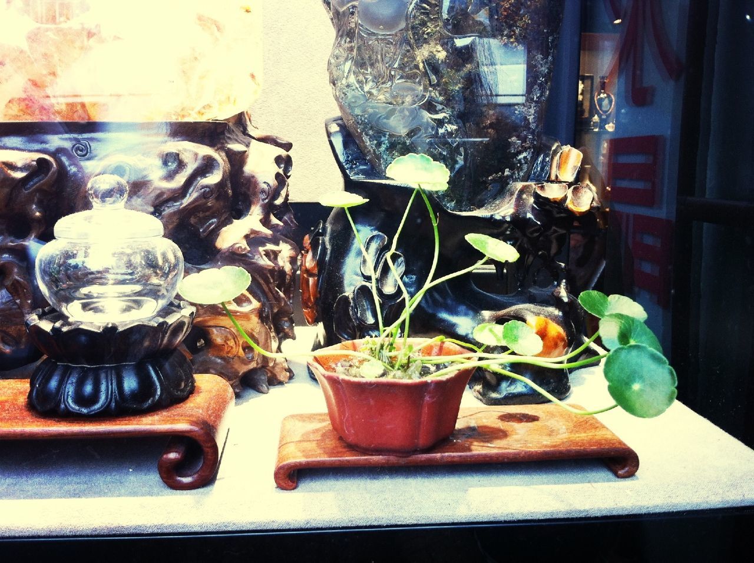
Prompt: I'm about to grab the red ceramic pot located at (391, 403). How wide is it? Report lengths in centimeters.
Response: About 10.3 centimeters

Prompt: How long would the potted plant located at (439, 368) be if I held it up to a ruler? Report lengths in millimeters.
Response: About 383 millimeters

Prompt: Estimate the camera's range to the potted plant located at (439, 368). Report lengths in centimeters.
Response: About 86.3 centimeters

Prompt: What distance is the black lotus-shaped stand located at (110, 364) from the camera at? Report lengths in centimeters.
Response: About 84.7 centimeters

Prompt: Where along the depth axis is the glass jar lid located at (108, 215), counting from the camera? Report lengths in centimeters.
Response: About 87.3 centimeters

